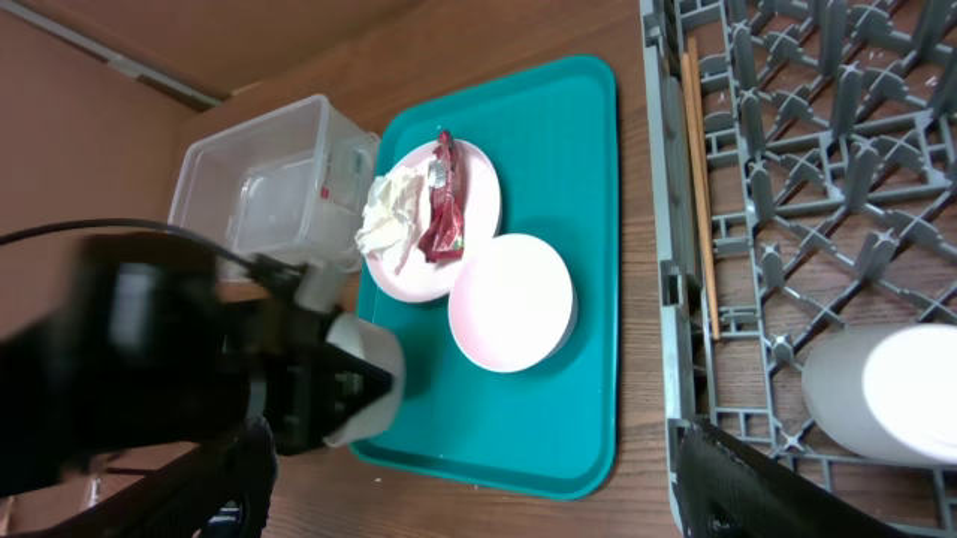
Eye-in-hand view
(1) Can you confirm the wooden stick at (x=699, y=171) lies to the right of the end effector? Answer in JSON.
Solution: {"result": true}
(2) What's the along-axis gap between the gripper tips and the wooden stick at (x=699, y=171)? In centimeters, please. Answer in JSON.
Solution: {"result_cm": 30.3}
